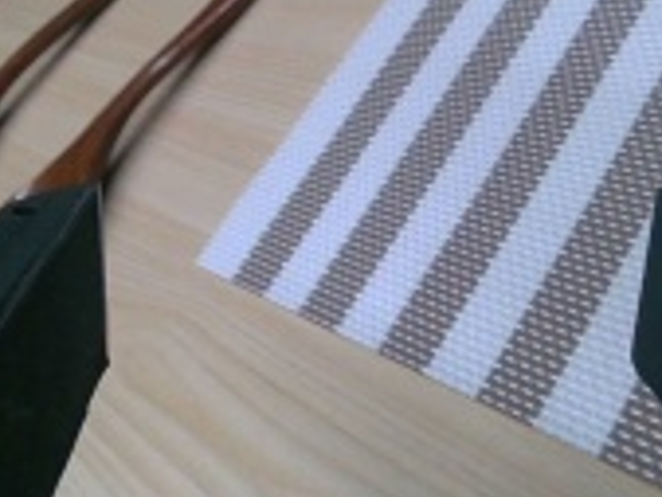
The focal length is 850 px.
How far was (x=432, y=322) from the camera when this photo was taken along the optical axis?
158mm

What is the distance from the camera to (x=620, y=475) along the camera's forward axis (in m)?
0.128

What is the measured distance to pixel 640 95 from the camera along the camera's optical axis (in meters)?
0.162

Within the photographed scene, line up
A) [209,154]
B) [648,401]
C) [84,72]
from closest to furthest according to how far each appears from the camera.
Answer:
[648,401] → [209,154] → [84,72]

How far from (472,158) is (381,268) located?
29 mm

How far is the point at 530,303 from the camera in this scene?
0.493 feet

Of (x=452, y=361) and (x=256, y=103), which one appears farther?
(x=256, y=103)

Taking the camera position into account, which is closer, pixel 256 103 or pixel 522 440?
pixel 522 440

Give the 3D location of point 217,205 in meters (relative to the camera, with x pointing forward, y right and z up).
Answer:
(0.210, -0.028, 0.011)

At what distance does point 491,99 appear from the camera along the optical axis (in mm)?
182

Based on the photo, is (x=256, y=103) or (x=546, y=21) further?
(x=256, y=103)

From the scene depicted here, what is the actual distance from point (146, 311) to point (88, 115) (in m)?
0.097

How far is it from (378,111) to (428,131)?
0.057 ft

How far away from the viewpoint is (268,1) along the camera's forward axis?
25.2cm

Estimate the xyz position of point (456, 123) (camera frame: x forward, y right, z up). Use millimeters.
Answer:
(183, 27, 27)

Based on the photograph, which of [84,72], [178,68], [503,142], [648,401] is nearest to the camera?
[648,401]

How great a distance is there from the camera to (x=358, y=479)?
0.488 feet

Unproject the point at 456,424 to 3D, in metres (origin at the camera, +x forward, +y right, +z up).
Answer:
(0.145, 0.021, -0.029)

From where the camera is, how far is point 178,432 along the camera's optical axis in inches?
6.89

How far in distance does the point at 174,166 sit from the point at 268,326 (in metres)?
0.070

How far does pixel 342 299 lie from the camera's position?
6.78 inches

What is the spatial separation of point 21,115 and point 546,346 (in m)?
0.220

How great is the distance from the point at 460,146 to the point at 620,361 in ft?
0.197
